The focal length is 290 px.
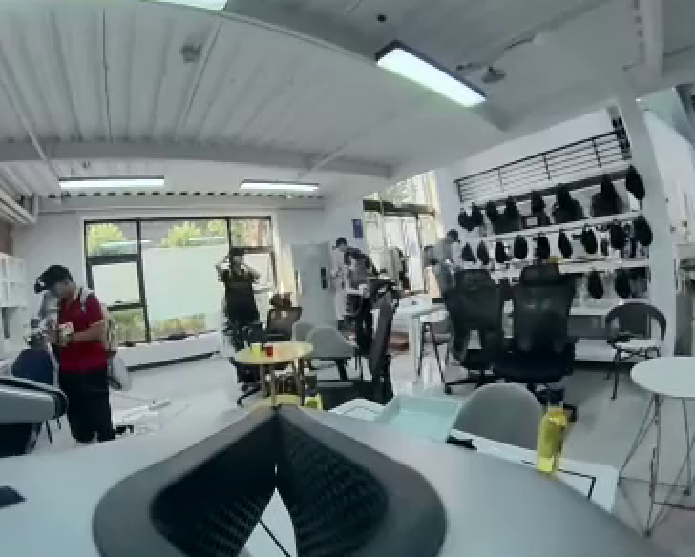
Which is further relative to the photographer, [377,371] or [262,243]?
[262,243]

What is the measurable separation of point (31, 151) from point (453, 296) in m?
4.26

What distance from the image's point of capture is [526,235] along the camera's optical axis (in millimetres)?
2959

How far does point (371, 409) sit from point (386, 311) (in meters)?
0.87

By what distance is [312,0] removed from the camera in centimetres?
134.5

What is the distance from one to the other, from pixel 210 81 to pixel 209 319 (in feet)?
13.37

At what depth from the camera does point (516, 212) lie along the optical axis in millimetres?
2977

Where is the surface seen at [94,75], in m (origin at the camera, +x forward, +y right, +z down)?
(1.295, -1.743, -1.511)

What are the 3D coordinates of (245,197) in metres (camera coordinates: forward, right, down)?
(4.978, -1.850, -1.518)

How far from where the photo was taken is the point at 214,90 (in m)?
1.98

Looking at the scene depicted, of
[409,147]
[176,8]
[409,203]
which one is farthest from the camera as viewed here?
[409,203]

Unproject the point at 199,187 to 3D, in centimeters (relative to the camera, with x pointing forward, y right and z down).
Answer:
(414.6, -236.3, -150.1)

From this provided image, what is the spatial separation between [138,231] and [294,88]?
371.4cm

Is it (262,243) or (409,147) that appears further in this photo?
(262,243)

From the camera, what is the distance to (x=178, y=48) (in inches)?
55.49

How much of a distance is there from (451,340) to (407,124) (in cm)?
246.6

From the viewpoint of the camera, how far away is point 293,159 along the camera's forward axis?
3.56m

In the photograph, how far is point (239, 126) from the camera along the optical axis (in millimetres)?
2658

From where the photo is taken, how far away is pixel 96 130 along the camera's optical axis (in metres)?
1.92

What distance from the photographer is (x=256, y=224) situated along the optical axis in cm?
529.4

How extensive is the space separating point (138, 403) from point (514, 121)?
560.3cm

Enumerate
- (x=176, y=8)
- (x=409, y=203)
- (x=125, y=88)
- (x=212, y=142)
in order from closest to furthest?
(x=176, y=8) < (x=125, y=88) < (x=212, y=142) < (x=409, y=203)

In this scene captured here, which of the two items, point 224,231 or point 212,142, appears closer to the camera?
point 212,142
